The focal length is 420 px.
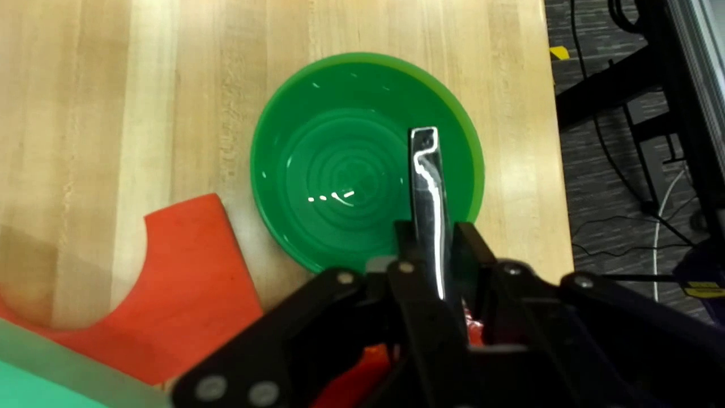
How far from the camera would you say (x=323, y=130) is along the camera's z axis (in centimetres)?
24.9

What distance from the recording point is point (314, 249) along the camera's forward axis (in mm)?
227

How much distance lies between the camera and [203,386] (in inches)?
3.12

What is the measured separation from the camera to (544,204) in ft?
0.955

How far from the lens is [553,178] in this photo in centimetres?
29.6

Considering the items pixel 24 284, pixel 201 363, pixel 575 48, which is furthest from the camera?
pixel 575 48

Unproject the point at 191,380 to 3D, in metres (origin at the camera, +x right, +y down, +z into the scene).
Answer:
(-0.033, 0.034, 0.081)

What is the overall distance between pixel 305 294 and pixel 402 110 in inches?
6.25

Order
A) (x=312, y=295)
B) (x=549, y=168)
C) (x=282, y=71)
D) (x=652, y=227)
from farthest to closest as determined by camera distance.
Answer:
(x=652, y=227) → (x=549, y=168) → (x=282, y=71) → (x=312, y=295)

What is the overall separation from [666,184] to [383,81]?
169.1cm

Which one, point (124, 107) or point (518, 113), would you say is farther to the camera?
point (518, 113)

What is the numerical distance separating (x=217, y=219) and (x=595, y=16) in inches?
76.98

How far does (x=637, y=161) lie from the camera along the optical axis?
1570 millimetres

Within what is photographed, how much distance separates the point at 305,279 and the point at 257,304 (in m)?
0.048

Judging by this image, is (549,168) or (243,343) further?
(549,168)

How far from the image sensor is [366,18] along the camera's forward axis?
0.930ft

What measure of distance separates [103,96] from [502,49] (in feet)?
0.867

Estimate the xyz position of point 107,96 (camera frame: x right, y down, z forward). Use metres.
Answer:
(-0.146, -0.062, 0.239)

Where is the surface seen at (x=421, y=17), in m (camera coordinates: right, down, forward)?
(0.041, -0.131, 0.293)

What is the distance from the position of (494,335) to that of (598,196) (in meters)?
1.610

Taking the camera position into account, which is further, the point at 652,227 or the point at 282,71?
the point at 652,227

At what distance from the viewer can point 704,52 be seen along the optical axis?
1.507 ft

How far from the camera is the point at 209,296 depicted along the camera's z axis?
197mm
